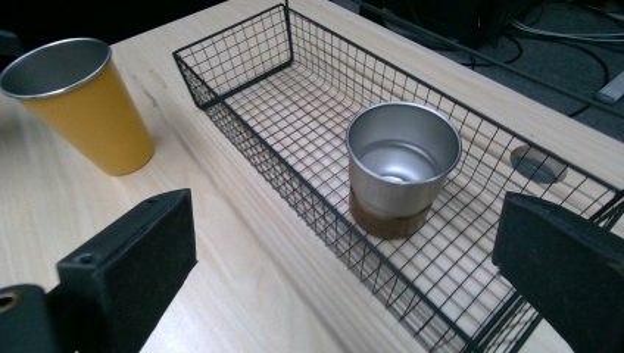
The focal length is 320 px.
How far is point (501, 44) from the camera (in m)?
1.598
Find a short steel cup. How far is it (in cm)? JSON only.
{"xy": [401, 168], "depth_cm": 26.6}
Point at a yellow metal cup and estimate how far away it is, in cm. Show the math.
Location: (78, 103)
Edges: (61, 134), (114, 67)
Size in the image = sqrt((114 - 61)**2 + (134 - 67)**2) = 85 px
Physical size ~ 7.3 cm
Depth = focal length * physical size / size in the image = 320 * 7.3 / 85 = 27.5 cm
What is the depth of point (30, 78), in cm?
27.4
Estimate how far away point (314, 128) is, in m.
0.356
